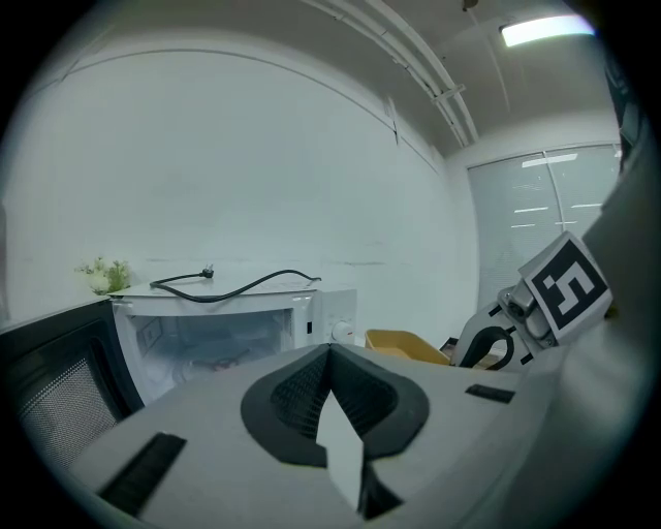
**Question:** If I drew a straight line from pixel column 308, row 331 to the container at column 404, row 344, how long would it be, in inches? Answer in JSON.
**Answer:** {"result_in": 7.6}

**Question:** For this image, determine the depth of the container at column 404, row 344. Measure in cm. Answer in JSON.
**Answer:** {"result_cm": 27.4}

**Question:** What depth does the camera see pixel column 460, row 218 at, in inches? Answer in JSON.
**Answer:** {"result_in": 71.5}

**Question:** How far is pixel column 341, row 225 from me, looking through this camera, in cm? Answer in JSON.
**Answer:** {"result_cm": 72.2}

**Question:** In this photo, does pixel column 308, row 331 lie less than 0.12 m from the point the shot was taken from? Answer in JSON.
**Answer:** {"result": false}

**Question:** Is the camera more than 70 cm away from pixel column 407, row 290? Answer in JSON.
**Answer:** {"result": true}

